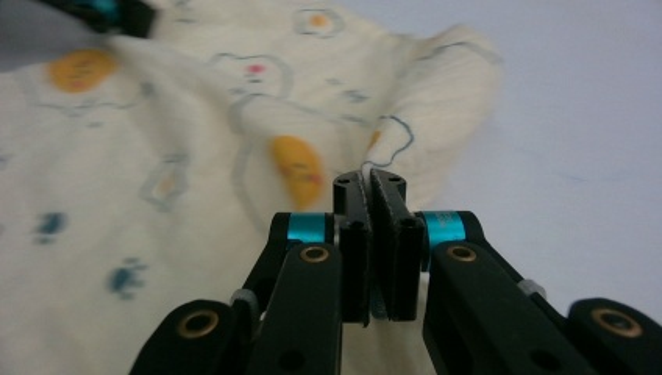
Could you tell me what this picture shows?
A black gripper with teal parts is closed over a cream fabric with a cartoon print, lying on a pale surface, with part of another device at the upper left.
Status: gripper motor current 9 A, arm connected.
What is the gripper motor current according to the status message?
The gripper motor current is 9 A.
How far does point column 453, row 189 sit from point column 242, row 271, in centimetres? Just the number.
10.6
What's the straight distance from the cloth at column 391, row 144 over to point column 150, row 99, in centimetres? Just the number.
13.8
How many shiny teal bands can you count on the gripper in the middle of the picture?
There are two shiny teal bands on it.
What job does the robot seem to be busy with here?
Handling or folding fabric
